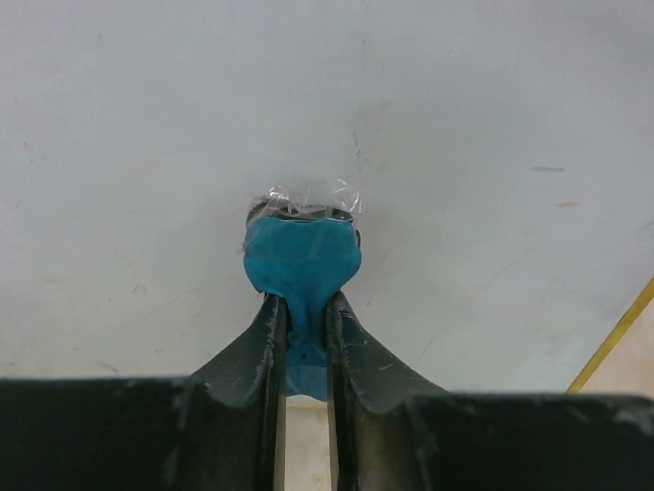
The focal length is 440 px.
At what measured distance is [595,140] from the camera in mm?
168

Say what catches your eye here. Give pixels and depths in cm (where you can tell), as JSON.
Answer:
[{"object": "short red fleck", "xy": [567, 204], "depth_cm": 18.2}, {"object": "faint dark dash", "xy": [547, 169], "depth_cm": 17.6}, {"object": "small blue wiper", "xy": [301, 255], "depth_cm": 12.7}, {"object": "whiteboard", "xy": [124, 143]}]

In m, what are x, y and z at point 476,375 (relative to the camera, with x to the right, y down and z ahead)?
(0.077, 0.068, 0.231)

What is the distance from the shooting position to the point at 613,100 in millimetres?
160

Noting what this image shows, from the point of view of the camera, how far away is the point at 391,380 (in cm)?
8.3

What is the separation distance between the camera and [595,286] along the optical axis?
19.5 cm

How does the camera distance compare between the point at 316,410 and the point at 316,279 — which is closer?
the point at 316,279

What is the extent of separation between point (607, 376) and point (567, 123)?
207mm

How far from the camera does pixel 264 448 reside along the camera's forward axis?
0.223 ft

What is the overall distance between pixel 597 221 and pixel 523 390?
9.9 cm

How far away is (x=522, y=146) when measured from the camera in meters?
0.173

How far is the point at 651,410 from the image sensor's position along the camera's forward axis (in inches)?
1.40

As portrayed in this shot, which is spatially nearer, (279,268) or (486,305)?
(279,268)

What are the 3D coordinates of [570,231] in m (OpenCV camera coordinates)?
(0.101, -0.006, 0.187)

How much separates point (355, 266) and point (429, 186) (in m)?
0.072

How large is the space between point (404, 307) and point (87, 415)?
19.8 cm

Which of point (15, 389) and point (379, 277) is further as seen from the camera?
point (379, 277)

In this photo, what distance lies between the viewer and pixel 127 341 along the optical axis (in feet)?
0.794
